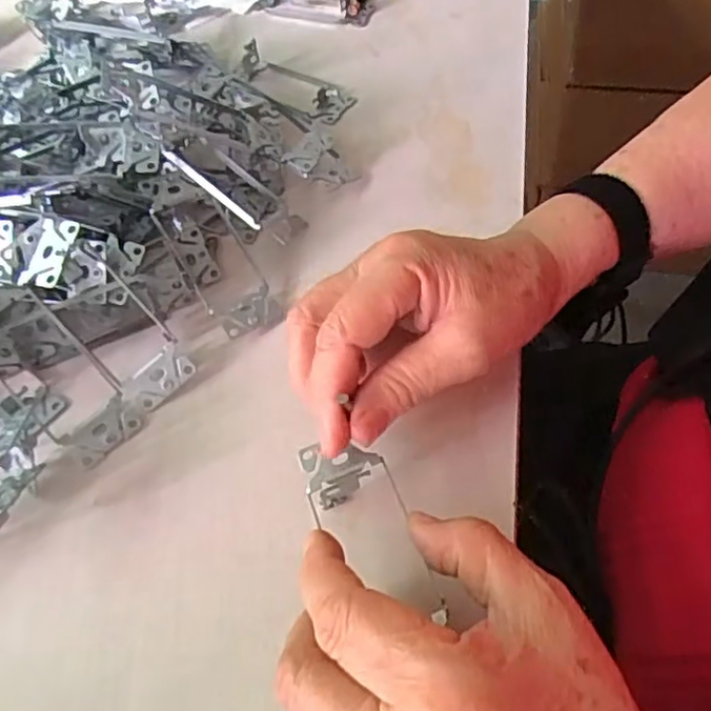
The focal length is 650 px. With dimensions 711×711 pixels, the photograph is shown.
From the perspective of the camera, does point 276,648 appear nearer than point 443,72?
Yes

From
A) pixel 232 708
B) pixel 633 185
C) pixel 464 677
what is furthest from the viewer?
pixel 633 185

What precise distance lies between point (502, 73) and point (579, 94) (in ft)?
1.575

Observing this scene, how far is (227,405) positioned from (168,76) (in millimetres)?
255

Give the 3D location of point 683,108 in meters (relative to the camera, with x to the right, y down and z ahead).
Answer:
(0.182, -0.137, 0.329)

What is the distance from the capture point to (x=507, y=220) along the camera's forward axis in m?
0.389

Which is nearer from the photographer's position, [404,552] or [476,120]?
[404,552]

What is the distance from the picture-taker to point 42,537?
1.060 ft

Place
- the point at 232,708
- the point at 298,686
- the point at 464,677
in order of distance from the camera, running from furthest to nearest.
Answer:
1. the point at 232,708
2. the point at 298,686
3. the point at 464,677

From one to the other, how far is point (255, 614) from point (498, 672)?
0.121 meters

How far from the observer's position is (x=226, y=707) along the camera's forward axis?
0.917ft

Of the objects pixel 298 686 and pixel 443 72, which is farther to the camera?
pixel 443 72

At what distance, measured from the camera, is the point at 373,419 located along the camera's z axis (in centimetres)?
28.1

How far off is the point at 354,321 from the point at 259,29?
361 millimetres

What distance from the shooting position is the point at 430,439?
319 millimetres

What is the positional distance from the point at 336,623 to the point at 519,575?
2.67 inches

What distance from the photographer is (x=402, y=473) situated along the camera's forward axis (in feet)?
1.030

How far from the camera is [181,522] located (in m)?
0.317

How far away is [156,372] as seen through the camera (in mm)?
347

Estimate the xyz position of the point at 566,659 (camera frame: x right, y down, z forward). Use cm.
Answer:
(7.1, 10.0, 22.3)

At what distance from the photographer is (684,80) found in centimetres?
80.6

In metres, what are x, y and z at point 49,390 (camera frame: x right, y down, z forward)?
(-0.156, 0.015, 0.363)

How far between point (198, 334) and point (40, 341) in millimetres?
82
